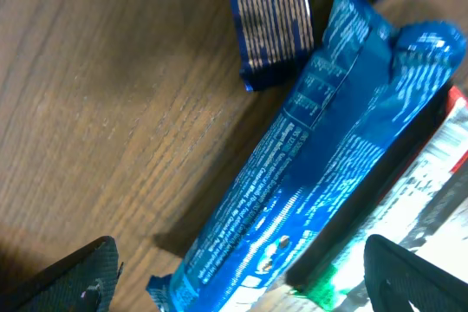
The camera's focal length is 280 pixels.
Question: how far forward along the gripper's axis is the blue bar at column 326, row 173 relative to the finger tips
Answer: Along where the gripper points, the separation between its tips and the blue bar at column 326, row 173 is 1.1 in.

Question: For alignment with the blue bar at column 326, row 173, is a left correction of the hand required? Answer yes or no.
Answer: No.

